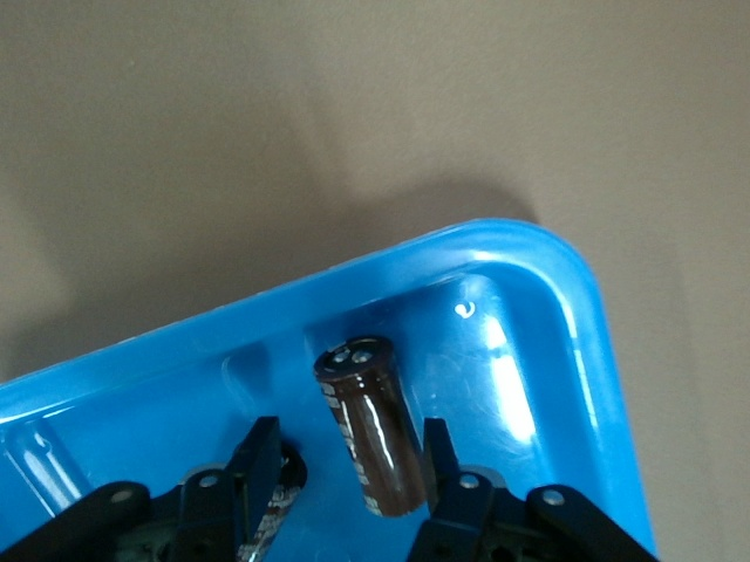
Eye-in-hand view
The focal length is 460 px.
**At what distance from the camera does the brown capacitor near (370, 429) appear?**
About 151 millimetres from the camera.

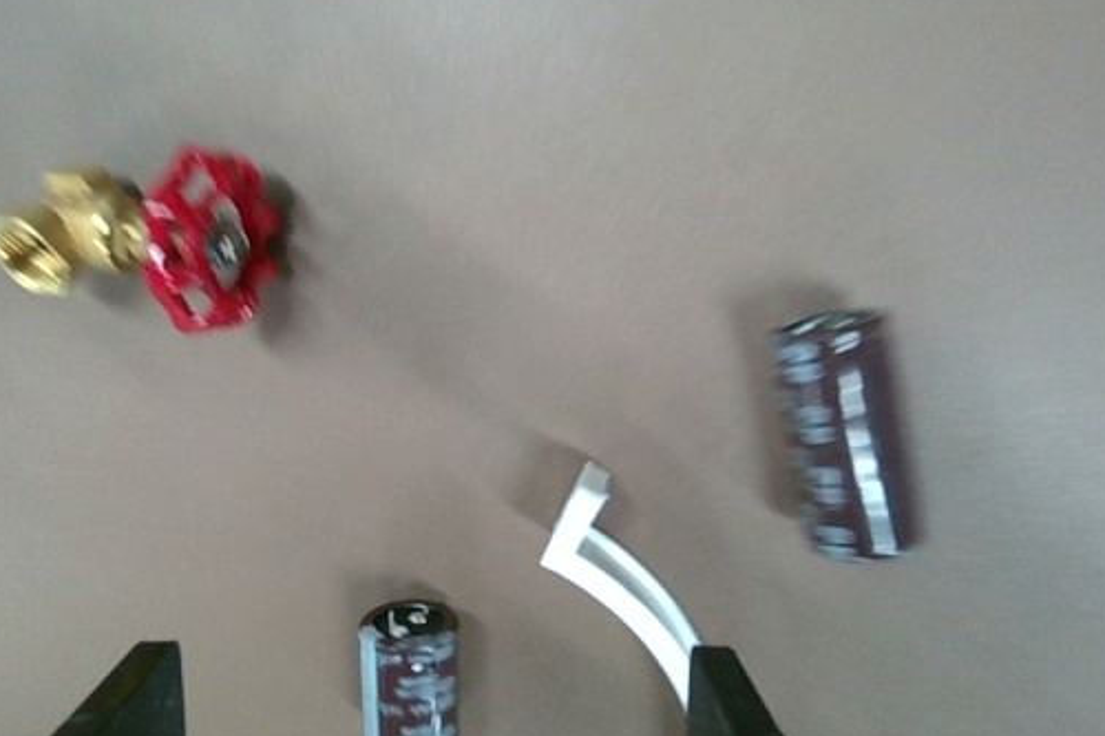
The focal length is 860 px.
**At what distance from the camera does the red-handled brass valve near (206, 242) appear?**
About 223 millimetres from the camera.

